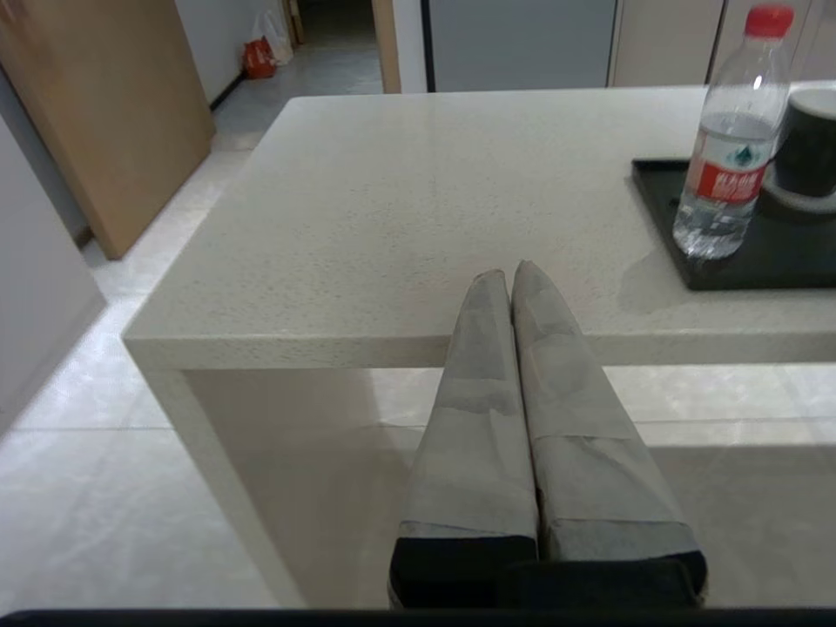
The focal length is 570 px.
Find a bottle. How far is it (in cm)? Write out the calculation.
Position in the image: (725, 166)
Opposite edges: (699, 123), (778, 143)
Span in pixels = sqrt((778 - 699)**2 + (143 - 123)**2) = 81 px
Real span ~ 6.6 cm
Depth = focal length * real span / span in pixels = 570 * 6.6 / 81 = 46.4 cm
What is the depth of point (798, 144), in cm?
59.0
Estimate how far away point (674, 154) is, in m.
0.734
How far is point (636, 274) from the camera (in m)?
0.538
